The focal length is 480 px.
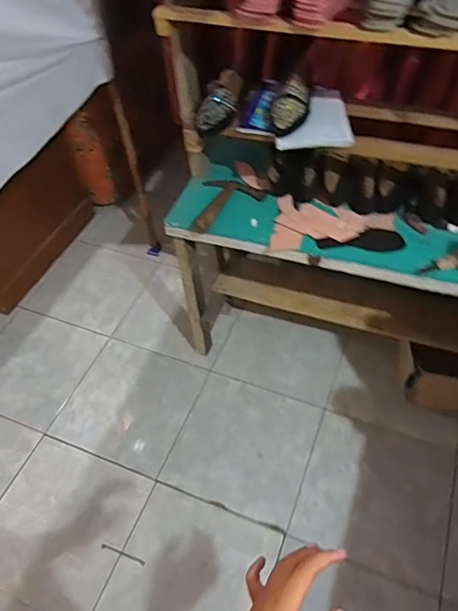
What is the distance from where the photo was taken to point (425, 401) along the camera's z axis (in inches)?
59.13

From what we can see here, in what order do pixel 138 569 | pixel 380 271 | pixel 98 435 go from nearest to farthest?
pixel 380 271, pixel 138 569, pixel 98 435

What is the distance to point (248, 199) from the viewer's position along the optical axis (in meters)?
1.254

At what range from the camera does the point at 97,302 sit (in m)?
1.916

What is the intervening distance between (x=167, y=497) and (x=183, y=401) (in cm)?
32.1

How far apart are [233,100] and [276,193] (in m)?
0.276

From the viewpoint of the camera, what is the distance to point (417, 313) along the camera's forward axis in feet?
4.731

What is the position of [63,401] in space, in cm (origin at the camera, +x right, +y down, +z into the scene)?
(-55.9, 32.4, 161.4)

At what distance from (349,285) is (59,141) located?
1.248 metres

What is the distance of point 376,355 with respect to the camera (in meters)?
1.644

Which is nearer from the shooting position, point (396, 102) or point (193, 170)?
point (396, 102)

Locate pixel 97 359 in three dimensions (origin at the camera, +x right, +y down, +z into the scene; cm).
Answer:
(-47.2, 19.4, 171.3)

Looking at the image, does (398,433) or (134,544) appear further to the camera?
(398,433)

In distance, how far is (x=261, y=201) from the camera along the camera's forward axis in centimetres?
126.2

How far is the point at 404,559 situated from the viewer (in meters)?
1.256

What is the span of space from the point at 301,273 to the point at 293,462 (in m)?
0.589

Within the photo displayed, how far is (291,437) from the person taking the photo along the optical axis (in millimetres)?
1496

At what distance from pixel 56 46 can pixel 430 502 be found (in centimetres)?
161.1

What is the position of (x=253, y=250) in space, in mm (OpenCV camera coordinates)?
(60, -138, 1188)

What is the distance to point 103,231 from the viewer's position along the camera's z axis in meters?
2.181

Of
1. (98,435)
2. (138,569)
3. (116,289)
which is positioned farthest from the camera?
(116,289)

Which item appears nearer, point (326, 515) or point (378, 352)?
point (326, 515)

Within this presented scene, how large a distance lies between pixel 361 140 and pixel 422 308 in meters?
0.591
